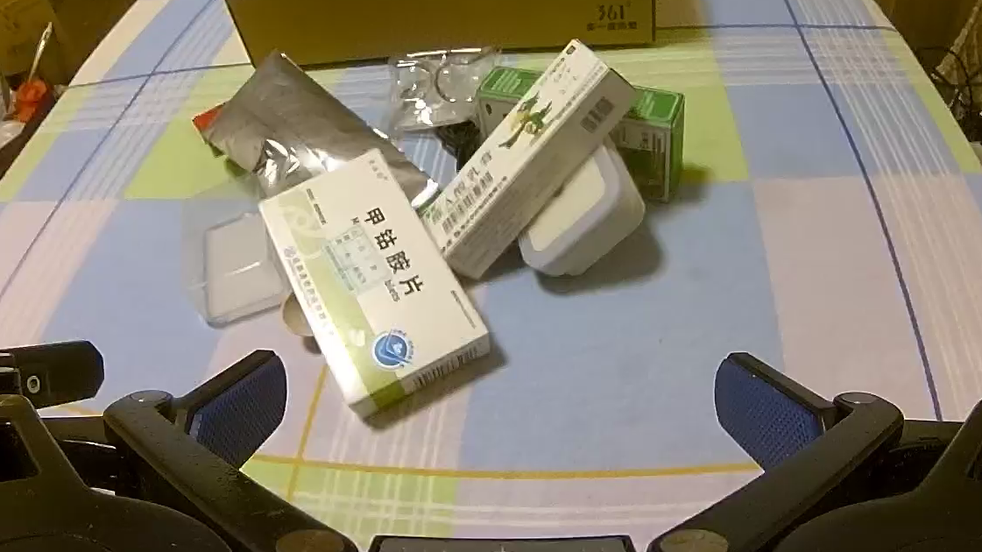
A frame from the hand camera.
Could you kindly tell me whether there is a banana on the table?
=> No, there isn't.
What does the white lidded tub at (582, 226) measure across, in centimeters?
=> approx. 3.8 centimetres
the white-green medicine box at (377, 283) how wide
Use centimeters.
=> approx. 7.2 centimetres
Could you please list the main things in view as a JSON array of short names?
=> ["white and green medicine box", "long white carton", "green box", "silver foil pouch", "white rounded container", "clear plastic container", "clear plastic packet", "brown cardboard box", "checked tablecloth", "gripper jaws"]
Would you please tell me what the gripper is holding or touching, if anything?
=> The gripper is open and is not holding or touching anything.
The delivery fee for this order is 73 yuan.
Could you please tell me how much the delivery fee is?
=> 73 yuan
